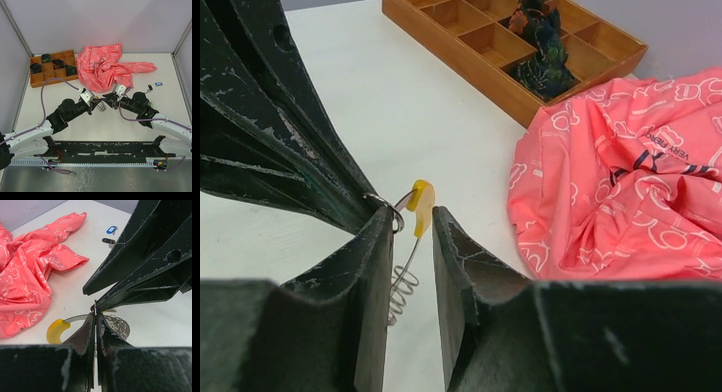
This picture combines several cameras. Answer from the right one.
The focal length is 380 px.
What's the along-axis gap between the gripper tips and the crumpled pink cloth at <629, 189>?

~0.125 metres

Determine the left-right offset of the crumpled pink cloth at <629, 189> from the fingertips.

0.201 metres right

